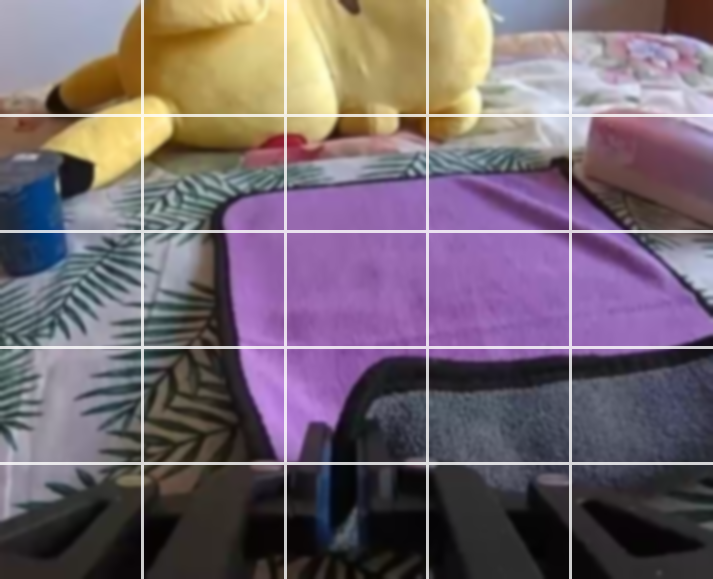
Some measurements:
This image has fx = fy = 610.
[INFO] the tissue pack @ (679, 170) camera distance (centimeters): 40.9
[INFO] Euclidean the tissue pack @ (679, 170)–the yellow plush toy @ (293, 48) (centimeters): 33.9
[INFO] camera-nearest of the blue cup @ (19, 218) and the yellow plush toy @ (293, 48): blue cup
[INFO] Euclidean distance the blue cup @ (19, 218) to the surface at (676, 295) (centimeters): 39.2
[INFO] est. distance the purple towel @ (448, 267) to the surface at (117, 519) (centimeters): 28.4
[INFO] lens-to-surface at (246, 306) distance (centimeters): 31.2
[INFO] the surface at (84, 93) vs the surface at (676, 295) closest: surface at (676, 295)
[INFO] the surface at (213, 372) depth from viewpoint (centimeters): 27.5
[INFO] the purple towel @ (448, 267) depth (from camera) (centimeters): 34.5
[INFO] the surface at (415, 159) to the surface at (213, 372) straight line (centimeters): 27.7
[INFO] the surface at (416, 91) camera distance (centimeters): 56.7
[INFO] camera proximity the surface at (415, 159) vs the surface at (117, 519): surface at (117, 519)
